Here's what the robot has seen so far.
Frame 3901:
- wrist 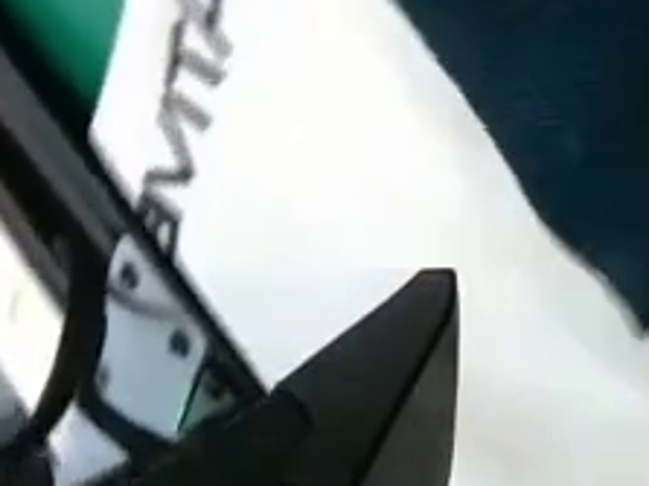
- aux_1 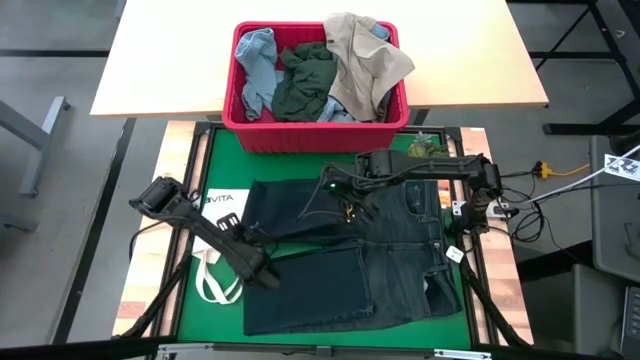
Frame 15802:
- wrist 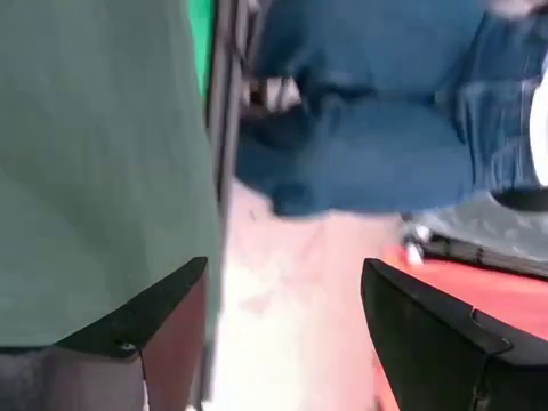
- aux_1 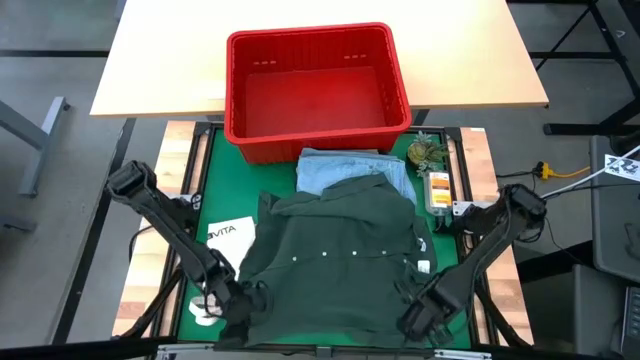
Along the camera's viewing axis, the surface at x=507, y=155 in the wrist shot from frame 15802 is 69.3 cm out.
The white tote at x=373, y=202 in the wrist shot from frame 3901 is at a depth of 24.0 cm.
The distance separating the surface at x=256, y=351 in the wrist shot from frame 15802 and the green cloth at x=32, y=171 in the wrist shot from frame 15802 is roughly 130.8 cm.
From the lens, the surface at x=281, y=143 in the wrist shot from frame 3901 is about 26.1 cm away.
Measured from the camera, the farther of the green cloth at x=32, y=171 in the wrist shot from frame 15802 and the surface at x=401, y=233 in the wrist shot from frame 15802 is the surface at x=401, y=233 in the wrist shot from frame 15802.
